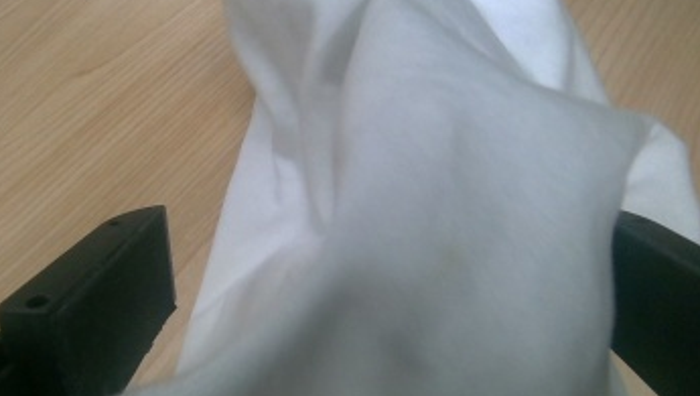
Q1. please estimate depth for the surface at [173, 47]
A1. Estimated at 18 cm.

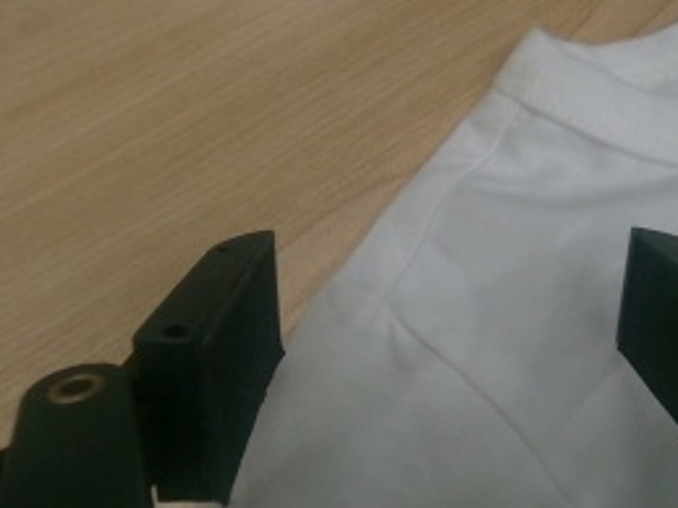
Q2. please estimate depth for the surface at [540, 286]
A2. Estimated at 12 cm.

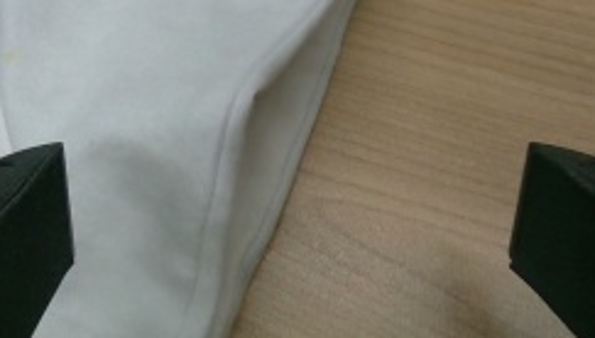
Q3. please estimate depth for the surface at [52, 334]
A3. Estimated at 12 cm.

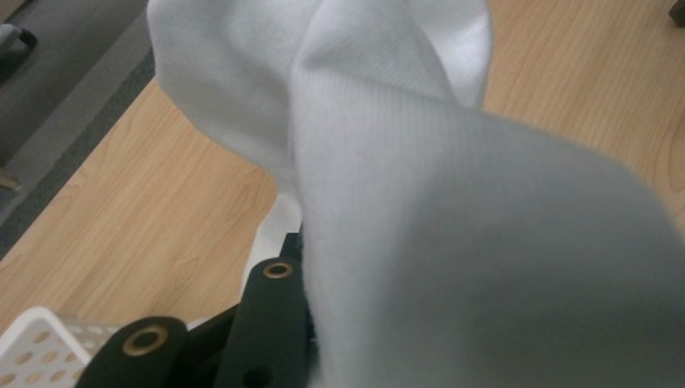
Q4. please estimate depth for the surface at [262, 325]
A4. Estimated at 6 cm.

